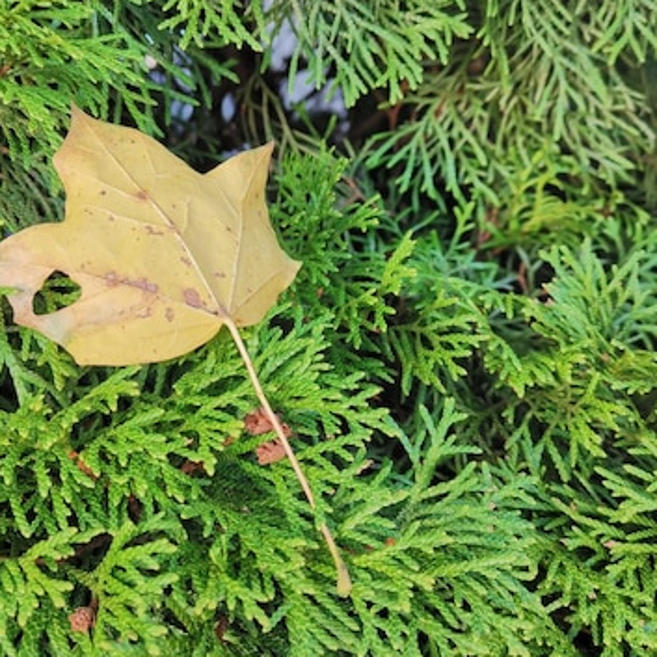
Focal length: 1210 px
At its longest, the leaf stem measures roughly 10.3 cm.
From the look of it, the leaf stem is 43.2 cm from the camera.
